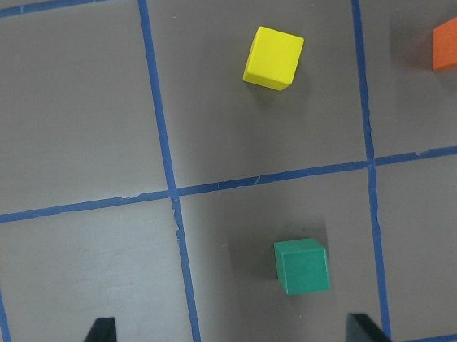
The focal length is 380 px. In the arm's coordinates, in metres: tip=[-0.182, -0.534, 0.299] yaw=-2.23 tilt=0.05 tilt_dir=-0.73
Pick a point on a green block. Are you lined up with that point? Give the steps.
Green block: at (302, 268)
Where the gripper would land: (210, 221)
Gap right in the picture ≈ 0.099 m
Gap up in the picture ≈ -0.046 m
Picture right, in the arm's axes = (cos(yaw), sin(yaw)) = (cos(-2.23), sin(-2.23)) = (-0.612, -0.790)
Picture up, in the arm's axes = (-sin(yaw), cos(yaw)) = (0.790, -0.612)
Move = gap right × picture right + gap up × picture up = 0.099 × (-0.612, -0.790) + (-0.046) × (0.790, -0.612) = (-0.097, -0.050) m
New position = tip + move = (-0.182, -0.534) + (-0.097, -0.050) = (-0.279, -0.584) m
Distance to move = √((-0.097)² + (-0.050)²) = 0.109 m
Lined up (within 0.02 m)? 0.109 ≥ 0.02, so no
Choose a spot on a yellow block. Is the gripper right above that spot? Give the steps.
Yellow block: at (275, 51)
Where the gripper would land: (210, 221)
Gap right in the picture ≈ 0.070 m
Gap up in the picture ≈ 0.186 m
Picture right, in the arm's axes = (cos(yaw), sin(yaw)) = (cos(-2.23), sin(-2.23)) = (-0.612, -0.790)
Picture up, in the arm's axes = (-sin(yaw), cos(yaw)) = (0.790, -0.612)
Move = gap right × picture right + gap up × picture up = 0.070 × (-0.612, -0.790) + 0.186 × (0.790, -0.612) = (0.104, -0.169) m
New position = tip + move = (-0.182, -0.534) + (0.104, -0.169) = (-0.078, -0.703) m
Distance to move = √(0.104² + (-0.169)²) = 0.198 m
Lined up (within 0.02 m)? 0.198 ≥ 0.02, so no
